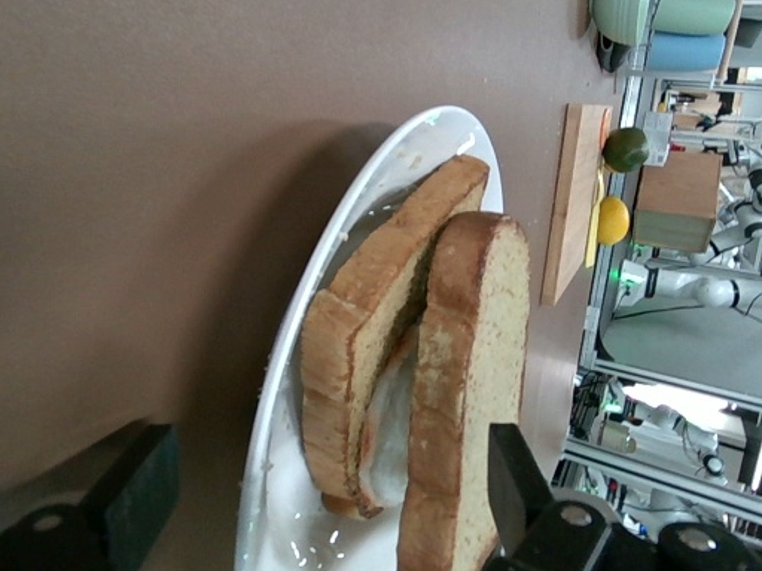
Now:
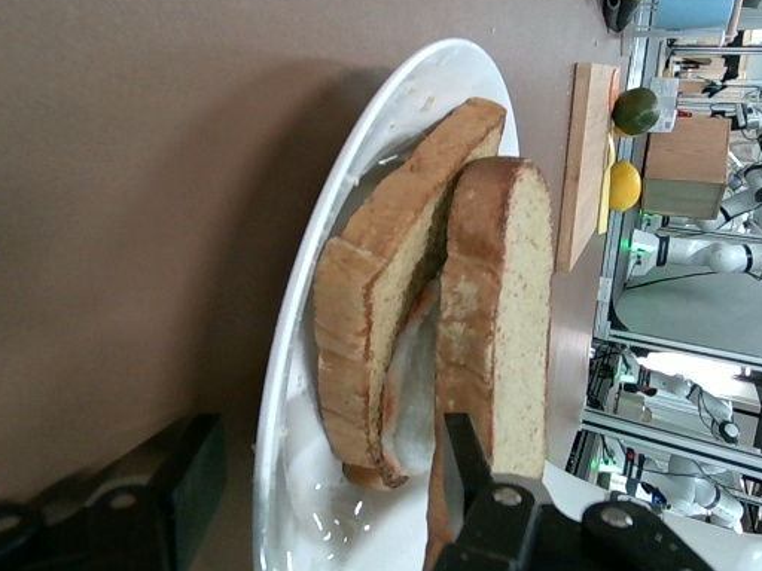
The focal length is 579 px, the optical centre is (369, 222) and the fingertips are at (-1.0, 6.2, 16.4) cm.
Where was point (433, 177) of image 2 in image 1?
[417, 233]
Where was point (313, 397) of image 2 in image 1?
[296, 431]
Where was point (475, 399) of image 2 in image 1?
[446, 441]
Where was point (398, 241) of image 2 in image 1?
[380, 294]
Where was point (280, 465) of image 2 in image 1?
[263, 493]
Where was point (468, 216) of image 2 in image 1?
[447, 270]
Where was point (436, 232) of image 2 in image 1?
[418, 281]
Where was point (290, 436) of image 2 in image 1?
[274, 467]
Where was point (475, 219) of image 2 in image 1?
[453, 273]
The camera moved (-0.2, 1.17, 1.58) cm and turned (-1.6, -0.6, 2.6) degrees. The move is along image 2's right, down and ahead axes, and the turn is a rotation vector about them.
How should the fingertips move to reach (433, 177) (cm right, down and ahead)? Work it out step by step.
In image 1: (417, 233)
Lens distortion: small
Without the rotation = (417, 233) rotated by (1.6, 0.6, -2.6) degrees = (423, 215)
Disparity in y = 215 − 177 = 38 px
Pixels from centre = 215 − 222 = -7 px
Depth = (focal length × move down − pixels from centre × move ahead) ÷ disparity = (579 × 1.17 − (-7) × 1.58) ÷ 38 = (677.43 − (-11.06)) ÷ 38 = 688.49 ÷ 38 = 18.1 cm
Right of the camera = (x − centre x) × depth ÷ focal length = (433 − 369) × 18.1 ÷ 579 = 2.0 cm
Down from the camera = (y − centre y) × depth ÷ focal length = (177 − 222) × 18.1 ÷ 579 = -1.4 cm
Offset = (right, down, depth) − fingertips = (2.0, -1.4, 18.1) − (-1.0, 6.2, 16.4) = (3.0, -7.6, 1.7) cm
Between the fingers? no
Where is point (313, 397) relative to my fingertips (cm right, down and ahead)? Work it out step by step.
In image 1: (296, 431)
Lens distortion: small
Without the rotation = (296, 431) rotated by (1.6, 0.6, -2.6) degrees = (312, 416)
Disparity in y = 416 − 397 = 19 px
Pixels from centre = 416 − 222 = 194 px
Depth = (focal length × move down − pixels from centre × move ahead) ÷ disparity = (579 × 1.17 − 194 × 1.58) ÷ 19 = (677.43 − 306.52) ÷ 19 = 370.91 ÷ 19 = 19.5 cm
Right of the camera = (x − centre x) × depth ÷ focal length = (313 − 369) × 19.5 ÷ 579 = -1.9 cm
Down from the camera = (y − centre y) × depth ÷ focal length = (397 − 222) × 19.5 ÷ 579 = 5.9 cm
Offset = (right, down, depth) − fingertips = (-1.9, 5.9, 19.5) − (-1.0, 6.2, 16.4) = (-0.9, -0.3, 3.1) cm
Between the fingers? no
